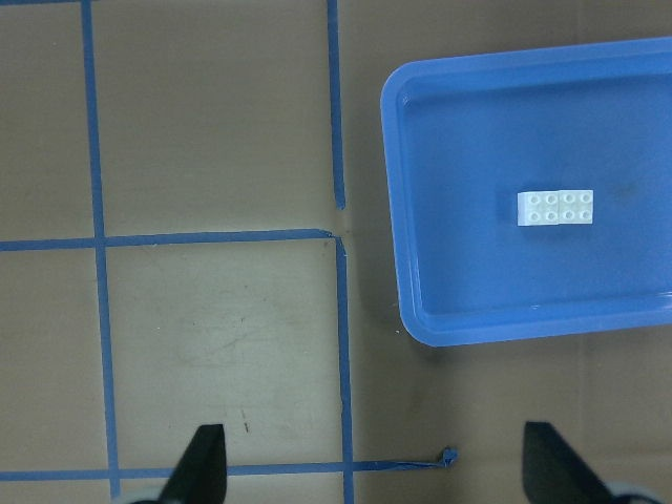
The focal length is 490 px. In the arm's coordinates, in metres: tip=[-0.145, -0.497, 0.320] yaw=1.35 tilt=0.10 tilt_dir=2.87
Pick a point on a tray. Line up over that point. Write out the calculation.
Tray: pixel (484, 128)
Going straight down, the gripper lands at: (352, 306)
Offset right in the picture ≈ 0.133 m
Offset up in the picture ≈ 0.174 m
Picture right, in the arm's axes = (cos(yaw), sin(yaw)) = (cos(1.35), sin(1.35)) = (0.219, 0.976)
Picture up, in the arm's axes = (-sin(yaw), cos(yaw)) = (-0.976, 0.219)
Move = offset right × picture right + offset up × picture up = 0.133 × (0.219, 0.976) + 0.174 × (-0.976, 0.219) = (-0.141, 0.168) m
New position = tip + move = (-0.145, -0.497) + (-0.141, 0.168) = (-0.286, -0.329) m
Length of the move = √((-0.141)² + 0.168²) = 0.219 m
Lined up before moving (within 0.02 m)? 0.219 ≥ 0.02, so no
